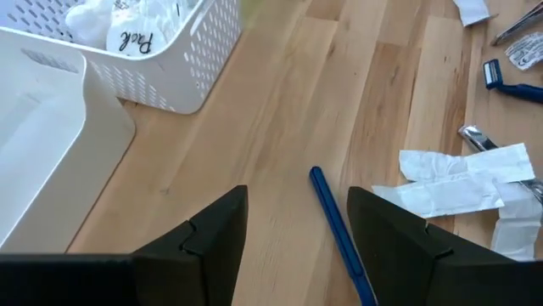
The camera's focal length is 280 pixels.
Q1. What's the forward offset of the blue stick seen at 340,234 from the fingertips along the tool axis, in inches?
A1. 2.8 in

Q2. left/right distance from the fingertips to the blue stick seen at 340,234
Measure in inches.
A2. Right: 1.5 in

Q3. In the wrist cam, what up/down offset separates the end effector's pointing axis from the blue stick seen at 340,234, in inches?
A3. Down: 2.6 in

